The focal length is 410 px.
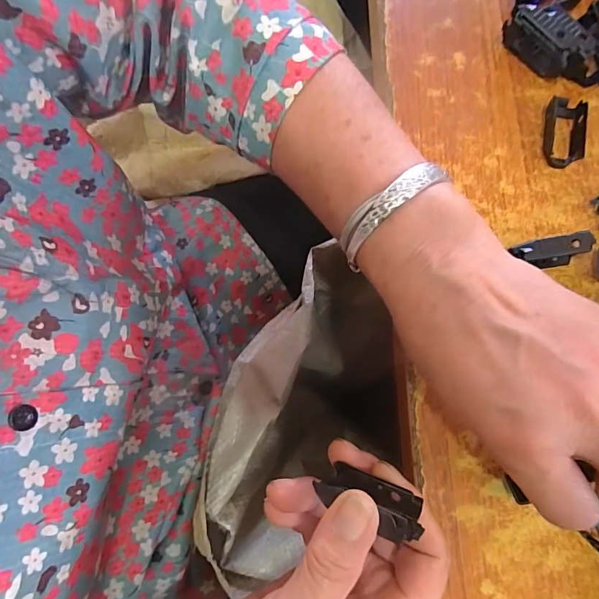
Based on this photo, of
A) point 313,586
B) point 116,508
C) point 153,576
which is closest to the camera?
point 313,586

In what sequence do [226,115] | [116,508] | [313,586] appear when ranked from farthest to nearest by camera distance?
1. [116,508]
2. [226,115]
3. [313,586]

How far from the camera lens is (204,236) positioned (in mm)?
398

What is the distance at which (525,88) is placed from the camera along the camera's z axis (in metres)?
0.29

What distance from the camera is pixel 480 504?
213 mm

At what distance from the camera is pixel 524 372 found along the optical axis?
15.2 cm

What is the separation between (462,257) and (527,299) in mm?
32

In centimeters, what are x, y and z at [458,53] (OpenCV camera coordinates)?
(11.3, -17.2, 29.7)

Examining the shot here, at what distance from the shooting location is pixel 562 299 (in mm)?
166

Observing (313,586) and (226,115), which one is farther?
(226,115)

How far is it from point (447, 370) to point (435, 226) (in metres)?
0.06

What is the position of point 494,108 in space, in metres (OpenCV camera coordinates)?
(0.135, -0.130, 0.286)

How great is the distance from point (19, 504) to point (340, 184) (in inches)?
8.08

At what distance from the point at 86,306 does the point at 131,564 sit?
6.80 inches

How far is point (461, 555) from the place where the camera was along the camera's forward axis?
8.11 inches

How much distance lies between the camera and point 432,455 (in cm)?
22.1

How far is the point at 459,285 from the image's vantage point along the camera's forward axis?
0.17 meters

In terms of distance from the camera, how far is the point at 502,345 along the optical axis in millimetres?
159

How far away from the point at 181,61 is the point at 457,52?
195 mm

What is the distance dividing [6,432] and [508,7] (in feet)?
1.36

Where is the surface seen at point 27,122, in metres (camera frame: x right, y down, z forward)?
(-0.123, -0.079, 0.199)

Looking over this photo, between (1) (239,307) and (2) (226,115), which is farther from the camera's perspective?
(1) (239,307)

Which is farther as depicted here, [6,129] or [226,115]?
[226,115]
